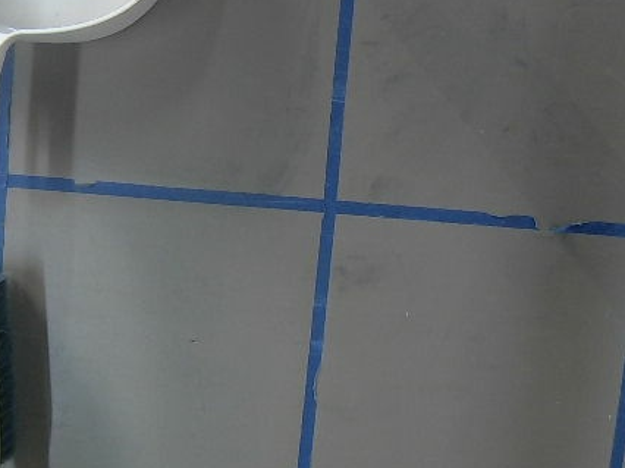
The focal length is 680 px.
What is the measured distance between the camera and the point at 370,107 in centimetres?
50.3

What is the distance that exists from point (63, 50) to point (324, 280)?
25.5 cm

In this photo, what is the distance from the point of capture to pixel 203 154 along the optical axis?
496mm

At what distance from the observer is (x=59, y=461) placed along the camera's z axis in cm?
50.1

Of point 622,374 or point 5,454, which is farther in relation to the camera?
point 622,374

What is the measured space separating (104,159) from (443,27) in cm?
26.4

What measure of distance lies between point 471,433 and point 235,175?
0.265 meters

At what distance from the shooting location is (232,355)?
506 mm

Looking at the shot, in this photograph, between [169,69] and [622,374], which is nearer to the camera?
[169,69]

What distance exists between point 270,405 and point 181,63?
263 mm

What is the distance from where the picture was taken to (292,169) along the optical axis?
0.502 meters

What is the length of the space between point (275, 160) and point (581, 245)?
236 mm

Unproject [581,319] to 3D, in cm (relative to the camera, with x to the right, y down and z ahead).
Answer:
(20.1, 6.4, 52.2)

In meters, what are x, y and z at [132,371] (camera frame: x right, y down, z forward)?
(-0.136, 0.104, 0.501)

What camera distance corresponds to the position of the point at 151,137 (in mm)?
493

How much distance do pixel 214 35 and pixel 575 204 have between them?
292 millimetres

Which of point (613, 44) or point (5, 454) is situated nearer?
point (5, 454)

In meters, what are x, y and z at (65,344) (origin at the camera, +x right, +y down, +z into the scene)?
(-0.186, 0.083, 0.497)

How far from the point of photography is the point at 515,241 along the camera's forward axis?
1.692 feet

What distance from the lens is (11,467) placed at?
49.9cm

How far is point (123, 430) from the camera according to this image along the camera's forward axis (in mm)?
503
